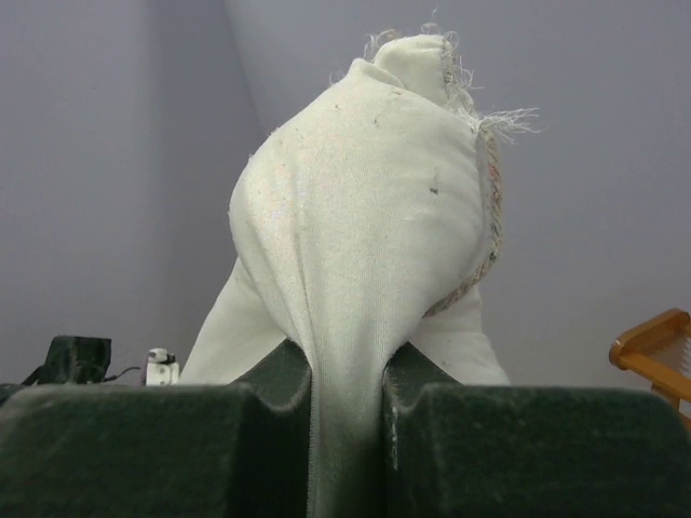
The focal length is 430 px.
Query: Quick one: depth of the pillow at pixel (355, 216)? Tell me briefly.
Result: About 4 inches from the camera.
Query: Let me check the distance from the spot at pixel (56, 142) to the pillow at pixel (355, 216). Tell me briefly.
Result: 30 inches or so.
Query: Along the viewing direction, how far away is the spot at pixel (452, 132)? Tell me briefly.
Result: It's 4 inches away.
